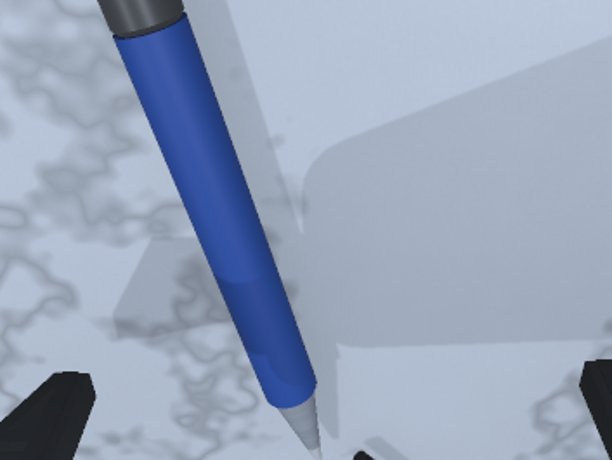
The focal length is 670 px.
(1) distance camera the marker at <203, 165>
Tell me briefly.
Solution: The marker at <203, 165> has a depth from the camera of 4.4 in.
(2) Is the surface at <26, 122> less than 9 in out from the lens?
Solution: yep
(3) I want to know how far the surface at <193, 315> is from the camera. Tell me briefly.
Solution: From the lens, the surface at <193, 315> is about 5.7 in away.
